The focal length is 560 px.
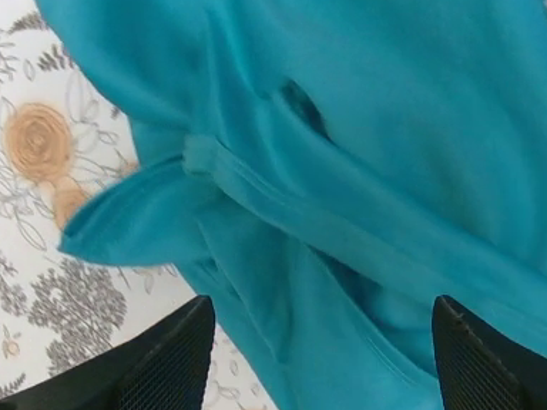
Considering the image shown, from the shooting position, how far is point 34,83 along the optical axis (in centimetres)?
29.2

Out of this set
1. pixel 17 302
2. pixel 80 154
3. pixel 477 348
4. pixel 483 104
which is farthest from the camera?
pixel 17 302

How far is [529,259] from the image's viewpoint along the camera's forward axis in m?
0.20

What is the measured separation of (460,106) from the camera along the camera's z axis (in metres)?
0.19

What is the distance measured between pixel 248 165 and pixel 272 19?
0.174ft

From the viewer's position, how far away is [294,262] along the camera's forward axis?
230 mm

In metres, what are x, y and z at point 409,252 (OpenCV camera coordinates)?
(0.048, 0.017, 0.194)

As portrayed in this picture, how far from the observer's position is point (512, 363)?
0.297ft

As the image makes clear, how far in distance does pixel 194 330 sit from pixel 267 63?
0.12m

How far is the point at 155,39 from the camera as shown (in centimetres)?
24.4

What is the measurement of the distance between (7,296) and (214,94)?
0.19 m

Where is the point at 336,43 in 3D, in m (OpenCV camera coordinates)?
(0.022, -0.056, 0.197)

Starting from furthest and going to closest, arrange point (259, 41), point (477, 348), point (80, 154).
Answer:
point (80, 154) > point (259, 41) > point (477, 348)

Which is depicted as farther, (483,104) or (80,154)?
(80,154)

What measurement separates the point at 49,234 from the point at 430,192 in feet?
0.67

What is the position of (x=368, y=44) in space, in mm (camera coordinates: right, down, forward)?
(33, -55, 194)

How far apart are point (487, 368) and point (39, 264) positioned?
269mm

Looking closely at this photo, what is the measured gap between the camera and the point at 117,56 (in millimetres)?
235

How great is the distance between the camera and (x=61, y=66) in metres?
0.29

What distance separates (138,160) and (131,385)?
0.20 metres

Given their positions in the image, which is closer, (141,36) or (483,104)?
(483,104)

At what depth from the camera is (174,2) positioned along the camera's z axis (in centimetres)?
25.1

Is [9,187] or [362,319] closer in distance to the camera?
[362,319]
